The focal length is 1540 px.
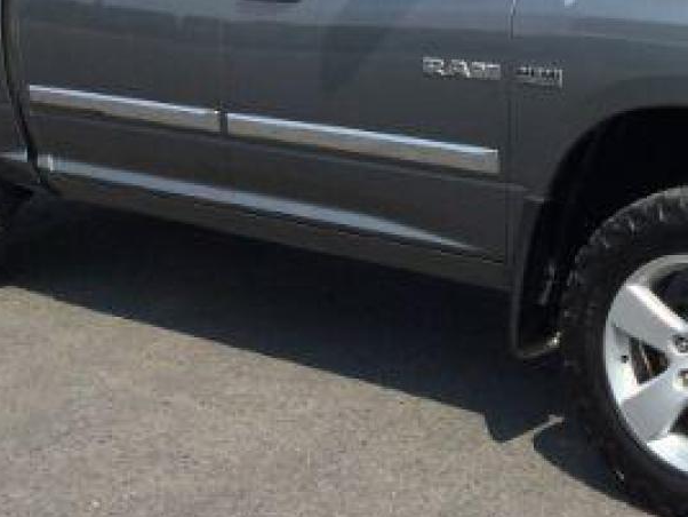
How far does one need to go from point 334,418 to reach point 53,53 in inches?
63.4

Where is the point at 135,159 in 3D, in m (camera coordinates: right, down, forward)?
(-0.67, -0.33, 5.12)

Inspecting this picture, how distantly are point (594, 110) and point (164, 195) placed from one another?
1771mm

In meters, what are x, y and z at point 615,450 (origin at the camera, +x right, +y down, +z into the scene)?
(0.69, 0.48, 3.90)

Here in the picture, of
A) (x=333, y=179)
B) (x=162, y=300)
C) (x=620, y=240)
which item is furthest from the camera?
(x=162, y=300)

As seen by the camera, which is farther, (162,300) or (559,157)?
(162,300)

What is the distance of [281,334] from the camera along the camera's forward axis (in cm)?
543

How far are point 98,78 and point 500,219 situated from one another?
5.34ft

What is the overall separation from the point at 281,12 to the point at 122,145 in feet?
2.98

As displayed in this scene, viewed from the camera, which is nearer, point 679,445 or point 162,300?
point 679,445

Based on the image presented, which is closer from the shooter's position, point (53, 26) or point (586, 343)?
point (586, 343)

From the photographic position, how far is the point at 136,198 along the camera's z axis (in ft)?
17.1

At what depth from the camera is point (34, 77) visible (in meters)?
5.34

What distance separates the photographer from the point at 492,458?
428cm

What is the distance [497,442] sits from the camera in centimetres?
440

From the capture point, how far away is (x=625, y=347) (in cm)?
388

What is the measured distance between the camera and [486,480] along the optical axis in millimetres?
4130

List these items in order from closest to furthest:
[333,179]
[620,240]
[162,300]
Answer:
[620,240]
[333,179]
[162,300]

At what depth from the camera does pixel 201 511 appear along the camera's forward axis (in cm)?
401

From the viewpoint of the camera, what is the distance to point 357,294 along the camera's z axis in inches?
232

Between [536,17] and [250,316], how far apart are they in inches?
83.0

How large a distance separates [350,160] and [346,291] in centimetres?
157

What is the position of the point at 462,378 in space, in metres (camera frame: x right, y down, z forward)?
(0.38, 0.38, 4.92)
